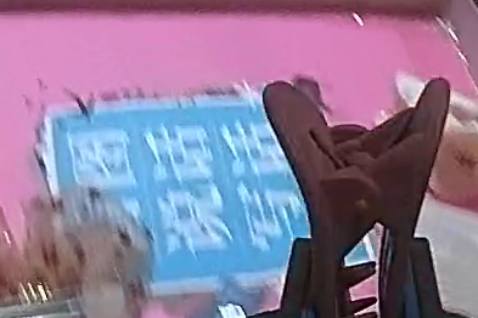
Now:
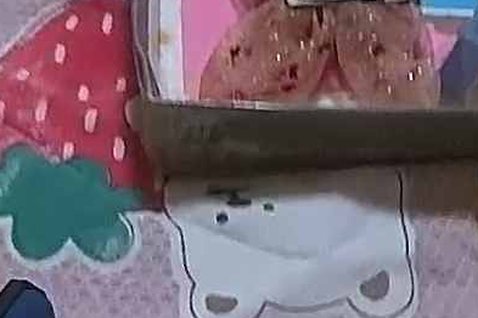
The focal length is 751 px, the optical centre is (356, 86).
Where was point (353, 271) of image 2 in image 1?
out of view
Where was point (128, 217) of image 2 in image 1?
out of view
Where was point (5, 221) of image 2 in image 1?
out of view
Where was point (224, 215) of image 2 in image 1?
out of view
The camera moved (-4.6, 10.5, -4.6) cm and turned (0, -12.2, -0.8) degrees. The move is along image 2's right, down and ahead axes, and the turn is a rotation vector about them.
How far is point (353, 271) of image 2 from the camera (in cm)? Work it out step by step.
Same point in image 1: out of view, so can't triangulate
Estimated depth ≈ 22.5 cm
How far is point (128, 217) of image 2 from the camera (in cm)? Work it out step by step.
Same point in image 1: out of view, so can't triangulate
Estimated depth ≈ 22.2 cm
